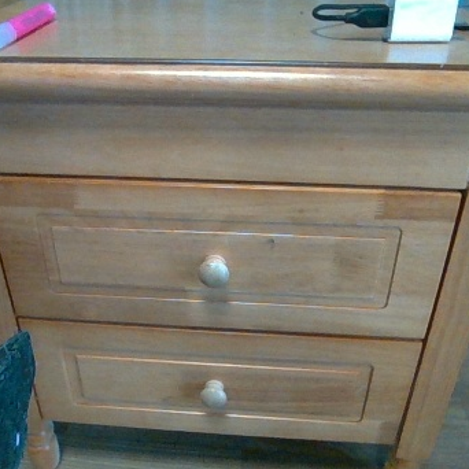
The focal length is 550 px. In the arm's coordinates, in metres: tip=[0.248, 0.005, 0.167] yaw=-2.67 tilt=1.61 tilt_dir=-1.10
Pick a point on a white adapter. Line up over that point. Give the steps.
White adapter: pixel (423, 14)
Spot straight below the gripper: below the picture
Gap right in the picture ≈ 0.153 m
Gap up in the picture ≈ 0.349 m
Picture right, in the arm's axes = (cos(yaw), sin(yaw)) = (cos(-2.67), sin(-2.67)) = (-0.891, -0.454)
Picture up, in the arm's axes = (-sin(yaw), cos(yaw)) = (0.454, -0.891)
Move = gap right × picture right + gap up × picture up = 0.153 × (-0.891, -0.454) + 0.349 × (0.454, -0.891) = (0.022, -0.380) m
New position = tip + move = (0.248, 0.005) + (0.022, -0.380) = (0.270, -0.375) m
Distance to move = √(0.022² + (-0.380)²) = 0.381 m
Already lined up (within 0.02 m)? 0.381 ≥ 0.02, so no
